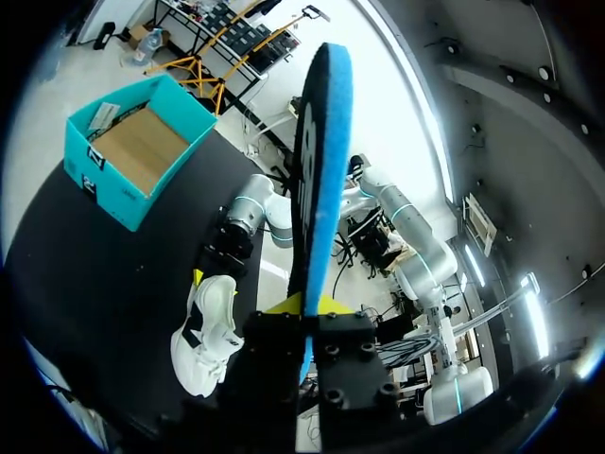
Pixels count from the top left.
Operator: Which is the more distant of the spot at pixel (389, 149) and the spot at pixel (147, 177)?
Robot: spot at pixel (389, 149)
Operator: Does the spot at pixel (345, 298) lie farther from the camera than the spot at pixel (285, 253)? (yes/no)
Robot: yes
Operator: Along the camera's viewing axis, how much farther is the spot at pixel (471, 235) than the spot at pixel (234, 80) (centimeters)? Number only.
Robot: 139
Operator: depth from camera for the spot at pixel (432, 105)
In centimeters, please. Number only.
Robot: 224
